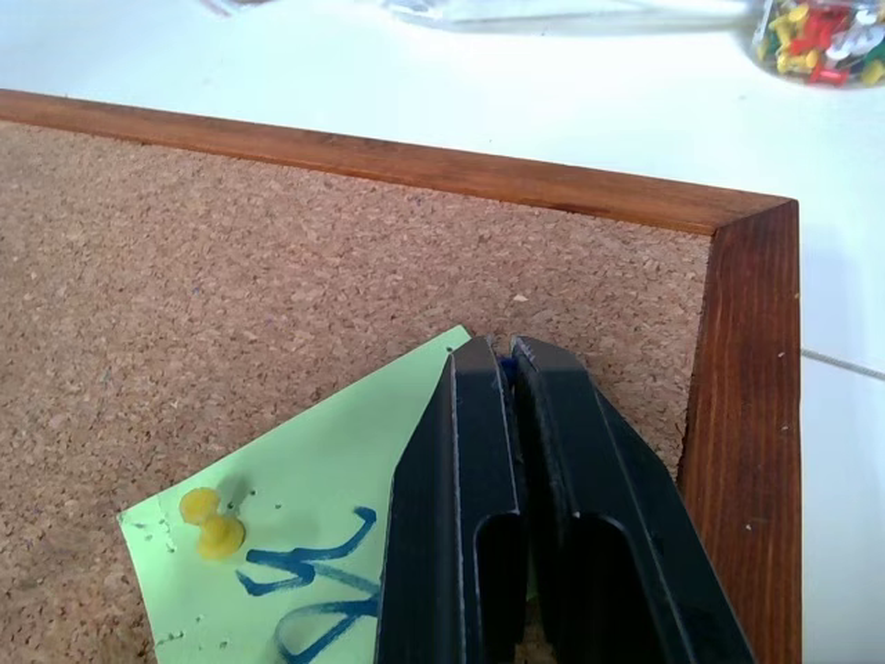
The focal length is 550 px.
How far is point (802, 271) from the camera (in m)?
0.137
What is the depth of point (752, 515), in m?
0.091
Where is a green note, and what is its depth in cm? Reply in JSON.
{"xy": [296, 483], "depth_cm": 10.1}
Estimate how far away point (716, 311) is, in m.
0.122
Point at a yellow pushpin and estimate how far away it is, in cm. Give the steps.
Position in the image: (223, 533)
Endpoints: (198, 489), (227, 554)
Span in the image = sqrt((227 - 198)^2 + (554 - 489)^2) = 71 px
Real span: about 1.2 cm
Distance = focal length * real span / span in the image = 550 * 1.2 / 71 = 9.3 cm
